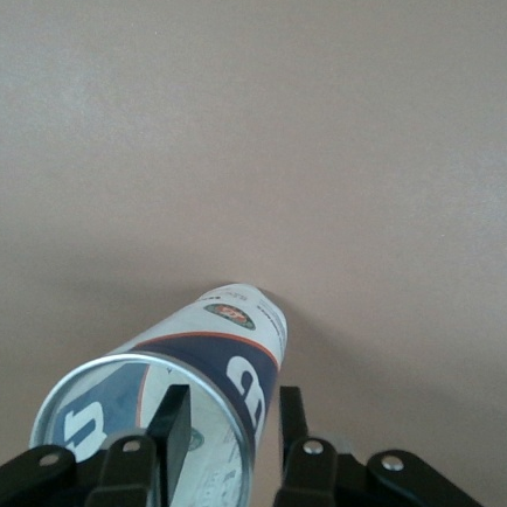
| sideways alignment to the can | left by 0.005 m |
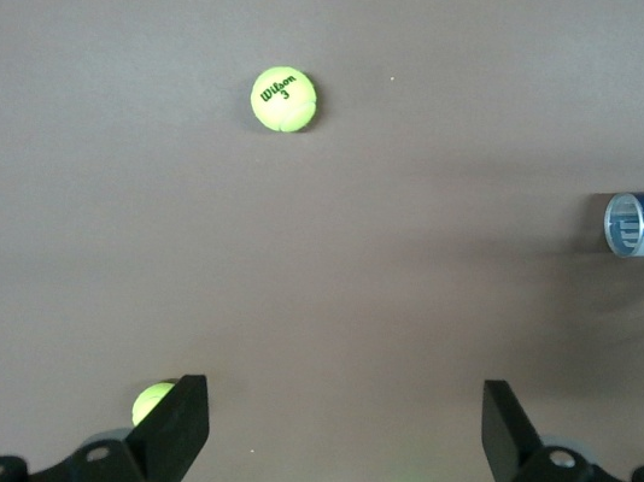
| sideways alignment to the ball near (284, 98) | left by 0.083 m |
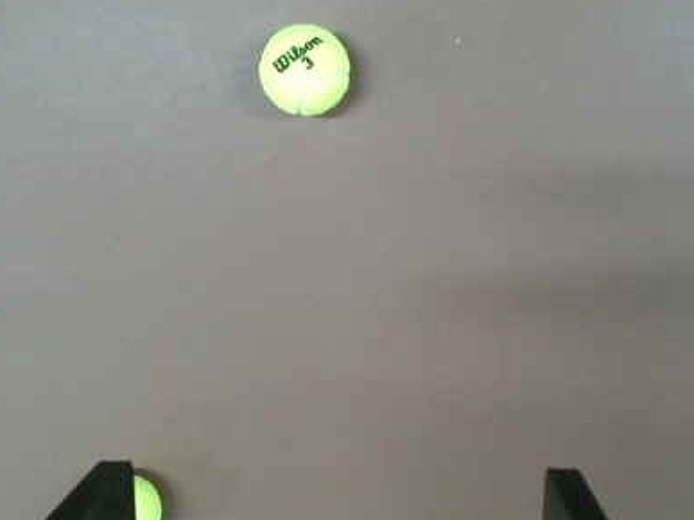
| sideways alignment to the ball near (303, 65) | left by 0.048 m |
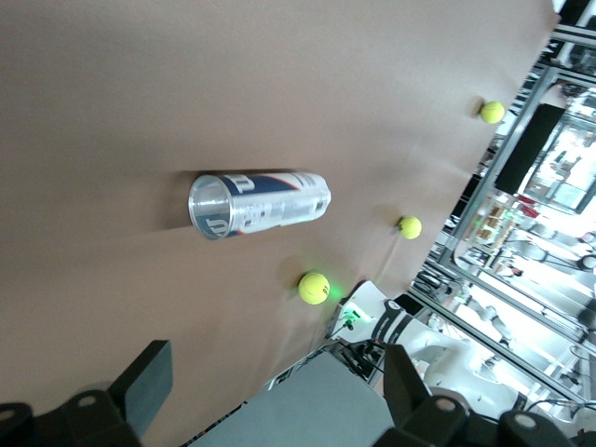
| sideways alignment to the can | left by 0.062 m |
